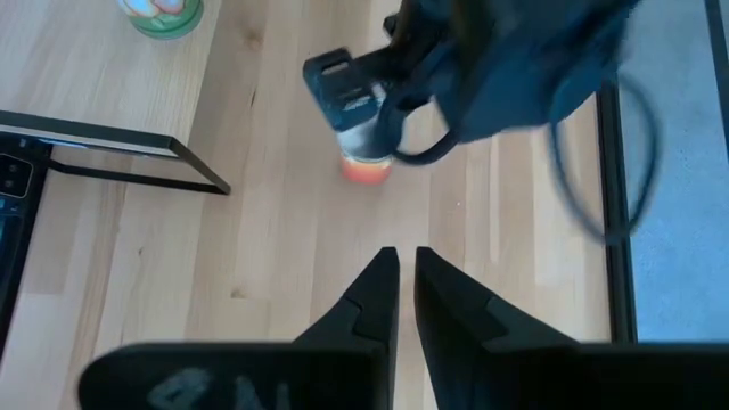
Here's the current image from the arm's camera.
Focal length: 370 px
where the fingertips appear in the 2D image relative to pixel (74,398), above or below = above
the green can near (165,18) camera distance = 12.3 inches
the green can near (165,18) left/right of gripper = left
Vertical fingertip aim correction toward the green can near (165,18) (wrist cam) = up
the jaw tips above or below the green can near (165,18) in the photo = below
